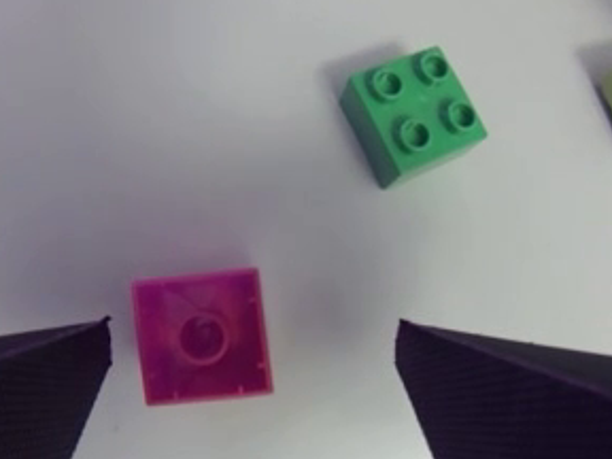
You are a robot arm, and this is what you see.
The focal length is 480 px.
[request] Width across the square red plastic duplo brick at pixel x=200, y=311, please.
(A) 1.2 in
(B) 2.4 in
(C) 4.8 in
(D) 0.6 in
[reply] (A)
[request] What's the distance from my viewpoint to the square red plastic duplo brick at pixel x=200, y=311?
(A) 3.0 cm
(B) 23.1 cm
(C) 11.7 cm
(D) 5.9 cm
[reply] (C)
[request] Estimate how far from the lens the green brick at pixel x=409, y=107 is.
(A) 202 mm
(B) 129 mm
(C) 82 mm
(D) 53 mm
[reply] (B)
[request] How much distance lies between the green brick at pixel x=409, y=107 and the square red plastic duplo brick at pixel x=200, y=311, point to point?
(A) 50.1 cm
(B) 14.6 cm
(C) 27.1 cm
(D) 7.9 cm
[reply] (D)
